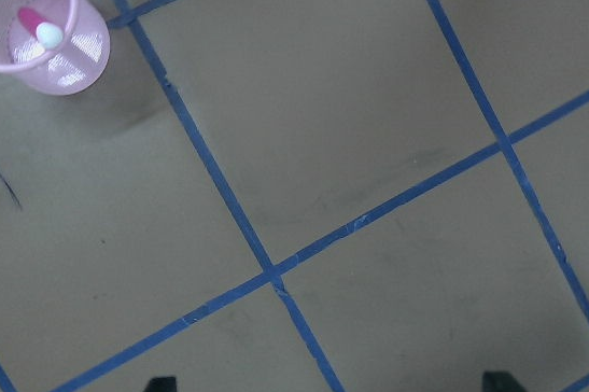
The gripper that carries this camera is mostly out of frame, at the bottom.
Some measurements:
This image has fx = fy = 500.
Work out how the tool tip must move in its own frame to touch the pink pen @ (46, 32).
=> left 0.157 metres / up 0.144 metres / forward 0.153 metres
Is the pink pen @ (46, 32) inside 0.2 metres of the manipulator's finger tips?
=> no
